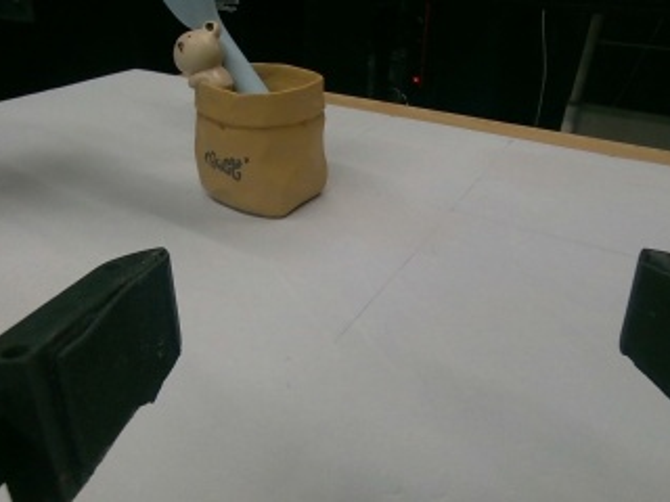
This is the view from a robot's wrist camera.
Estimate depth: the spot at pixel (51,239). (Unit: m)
0.270m
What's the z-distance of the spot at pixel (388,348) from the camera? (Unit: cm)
19.1cm
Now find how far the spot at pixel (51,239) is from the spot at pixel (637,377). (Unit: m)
0.304m
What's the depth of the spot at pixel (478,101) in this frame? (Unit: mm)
1625mm
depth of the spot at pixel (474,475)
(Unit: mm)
143mm
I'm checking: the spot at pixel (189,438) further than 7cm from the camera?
yes
